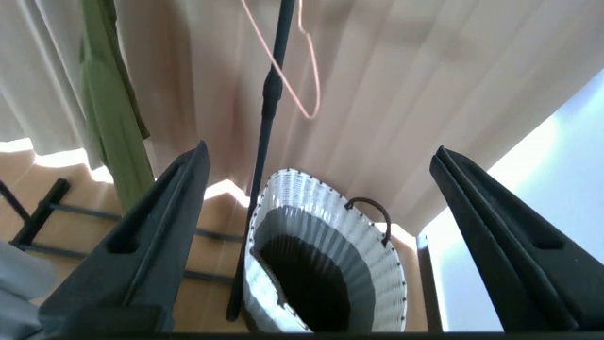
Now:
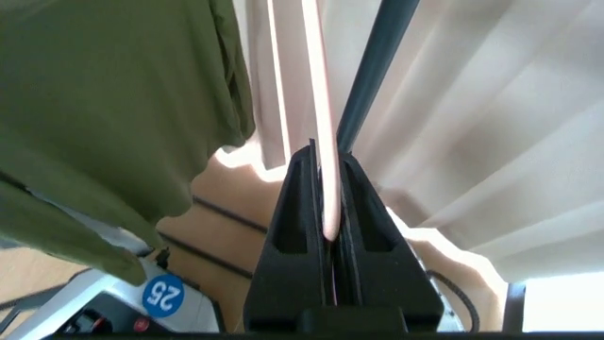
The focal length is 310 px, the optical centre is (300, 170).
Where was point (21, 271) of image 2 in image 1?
out of view
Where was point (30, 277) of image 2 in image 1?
out of view
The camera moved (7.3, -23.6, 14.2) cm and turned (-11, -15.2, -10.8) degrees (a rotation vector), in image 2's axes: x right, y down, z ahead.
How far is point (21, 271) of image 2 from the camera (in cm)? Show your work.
Same point in image 1: out of view, so can't triangulate
Depth ≈ 100.0 cm
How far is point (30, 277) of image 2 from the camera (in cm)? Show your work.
Same point in image 1: out of view, so can't triangulate
Depth ≈ 99.5 cm
